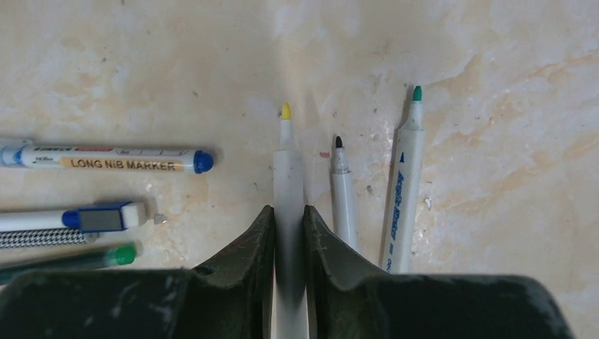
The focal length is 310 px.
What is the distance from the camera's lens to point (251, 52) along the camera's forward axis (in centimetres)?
14.5

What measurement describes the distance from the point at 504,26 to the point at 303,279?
14.5cm

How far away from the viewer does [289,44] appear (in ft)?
0.472

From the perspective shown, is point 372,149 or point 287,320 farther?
point 372,149

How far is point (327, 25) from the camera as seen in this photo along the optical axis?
0.464 ft

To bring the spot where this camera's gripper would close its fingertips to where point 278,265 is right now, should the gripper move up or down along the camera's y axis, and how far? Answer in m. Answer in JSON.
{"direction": "down", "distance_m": 0.018}

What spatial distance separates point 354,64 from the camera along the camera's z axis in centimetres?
14.4

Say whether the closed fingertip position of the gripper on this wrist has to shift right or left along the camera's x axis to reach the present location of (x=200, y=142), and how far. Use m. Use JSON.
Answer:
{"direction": "left", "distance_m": 0.046}

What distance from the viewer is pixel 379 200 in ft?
0.501

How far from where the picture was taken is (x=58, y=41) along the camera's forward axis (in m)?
0.149

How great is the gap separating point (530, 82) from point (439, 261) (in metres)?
0.096

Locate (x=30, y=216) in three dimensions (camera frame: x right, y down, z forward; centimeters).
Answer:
(-14.0, 2.3, 15.7)

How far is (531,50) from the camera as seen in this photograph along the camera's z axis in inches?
5.46

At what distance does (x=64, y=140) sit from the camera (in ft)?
0.513

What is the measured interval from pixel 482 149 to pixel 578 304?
0.098m

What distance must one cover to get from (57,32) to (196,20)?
0.070m

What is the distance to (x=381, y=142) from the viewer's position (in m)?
0.148

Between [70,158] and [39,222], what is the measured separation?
0.042 m

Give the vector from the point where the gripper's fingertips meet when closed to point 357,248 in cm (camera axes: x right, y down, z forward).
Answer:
(3.3, 1.9, 0.7)

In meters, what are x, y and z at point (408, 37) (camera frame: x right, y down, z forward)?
(0.051, -0.062, 0.141)

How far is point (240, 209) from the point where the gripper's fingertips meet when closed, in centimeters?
2.8

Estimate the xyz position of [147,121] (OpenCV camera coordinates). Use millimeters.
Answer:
(-77, -25, 153)

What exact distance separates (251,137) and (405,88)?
77 mm

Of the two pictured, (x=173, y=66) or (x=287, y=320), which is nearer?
(x=287, y=320)

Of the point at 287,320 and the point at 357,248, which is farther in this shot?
the point at 357,248
